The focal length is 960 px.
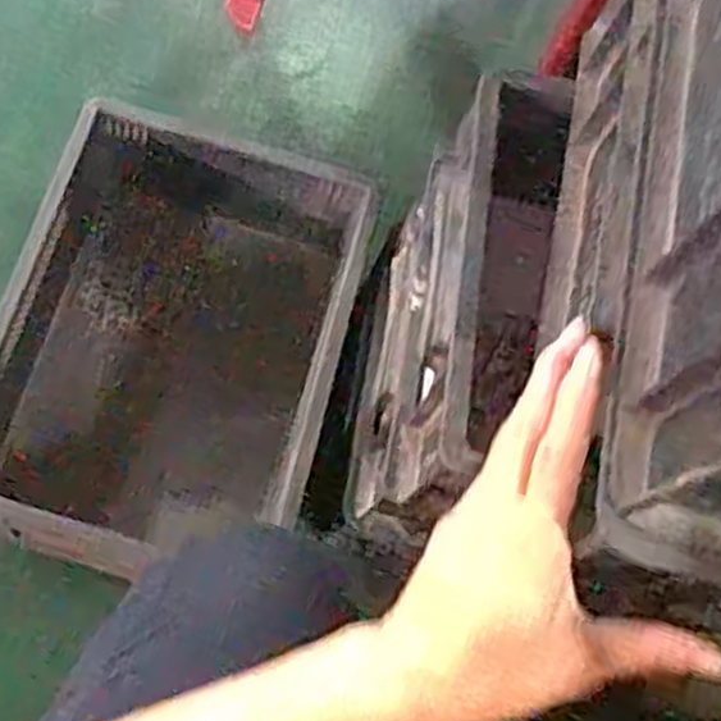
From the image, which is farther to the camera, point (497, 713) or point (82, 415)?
point (82, 415)

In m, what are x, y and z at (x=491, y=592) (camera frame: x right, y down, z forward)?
(0.047, 0.087, 0.379)

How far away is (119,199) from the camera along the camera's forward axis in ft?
2.56

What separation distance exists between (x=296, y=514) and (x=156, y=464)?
18.2 cm

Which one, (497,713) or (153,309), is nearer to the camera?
(497,713)

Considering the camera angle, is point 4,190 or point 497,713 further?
point 4,190

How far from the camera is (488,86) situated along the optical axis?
22.26 inches

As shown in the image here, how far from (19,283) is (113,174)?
150 mm

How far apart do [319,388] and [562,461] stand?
13.57 inches

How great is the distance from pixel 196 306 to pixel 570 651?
0.51m

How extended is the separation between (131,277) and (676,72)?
49.6cm

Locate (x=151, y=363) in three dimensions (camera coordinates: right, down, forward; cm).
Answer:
(-17.9, 0.2, 80.0)

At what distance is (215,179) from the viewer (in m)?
0.81

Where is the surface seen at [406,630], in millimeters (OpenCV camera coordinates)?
(16, 105, 390)

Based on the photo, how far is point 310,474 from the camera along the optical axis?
0.67m

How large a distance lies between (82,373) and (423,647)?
0.48 meters

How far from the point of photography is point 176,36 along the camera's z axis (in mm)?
929

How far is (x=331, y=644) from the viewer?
0.39m

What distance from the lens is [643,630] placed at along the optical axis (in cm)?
39.4

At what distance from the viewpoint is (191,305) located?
2.664ft

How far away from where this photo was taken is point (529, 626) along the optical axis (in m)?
0.38
